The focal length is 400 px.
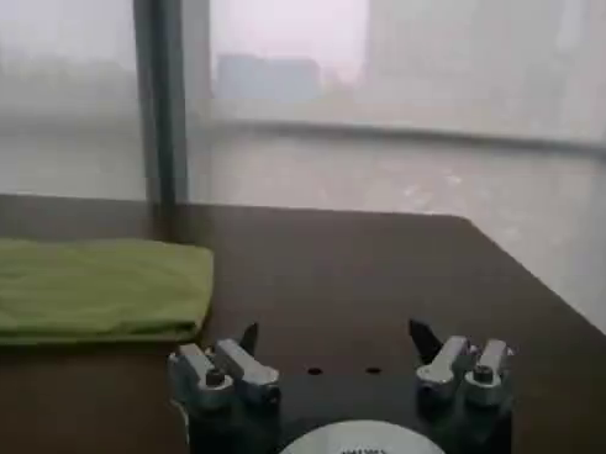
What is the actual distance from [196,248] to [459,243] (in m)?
0.438

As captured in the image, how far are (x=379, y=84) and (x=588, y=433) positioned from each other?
0.784 meters

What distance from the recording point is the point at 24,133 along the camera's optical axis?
3.033 ft

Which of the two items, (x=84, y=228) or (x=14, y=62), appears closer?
(x=84, y=228)

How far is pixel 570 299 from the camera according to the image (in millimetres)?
1088

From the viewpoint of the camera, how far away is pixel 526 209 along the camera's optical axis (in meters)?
1.011

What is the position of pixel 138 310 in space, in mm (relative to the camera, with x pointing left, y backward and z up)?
(164, -405, -83)

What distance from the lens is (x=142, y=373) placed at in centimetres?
33.3

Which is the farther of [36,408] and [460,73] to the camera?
[460,73]

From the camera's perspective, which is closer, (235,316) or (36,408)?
(36,408)

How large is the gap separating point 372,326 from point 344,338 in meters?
0.039

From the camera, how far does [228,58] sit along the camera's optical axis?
90.0 cm

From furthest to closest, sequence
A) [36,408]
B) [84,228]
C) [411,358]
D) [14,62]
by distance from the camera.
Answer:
[14,62]
[84,228]
[411,358]
[36,408]

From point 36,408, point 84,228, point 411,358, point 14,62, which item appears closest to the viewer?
point 36,408

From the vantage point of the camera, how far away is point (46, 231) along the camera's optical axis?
0.609 m

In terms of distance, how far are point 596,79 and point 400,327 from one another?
0.878 m

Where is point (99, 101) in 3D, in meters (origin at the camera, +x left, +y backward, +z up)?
(0.456, -0.915, 0.280)

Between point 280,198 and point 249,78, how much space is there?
28.4cm

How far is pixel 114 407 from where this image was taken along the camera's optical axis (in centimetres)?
29.6

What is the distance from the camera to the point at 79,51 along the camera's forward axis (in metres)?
0.881

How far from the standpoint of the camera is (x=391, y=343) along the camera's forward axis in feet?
1.310

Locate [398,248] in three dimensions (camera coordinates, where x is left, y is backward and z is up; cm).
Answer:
(-15.3, -64.4, -3.5)

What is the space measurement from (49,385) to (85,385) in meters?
0.026
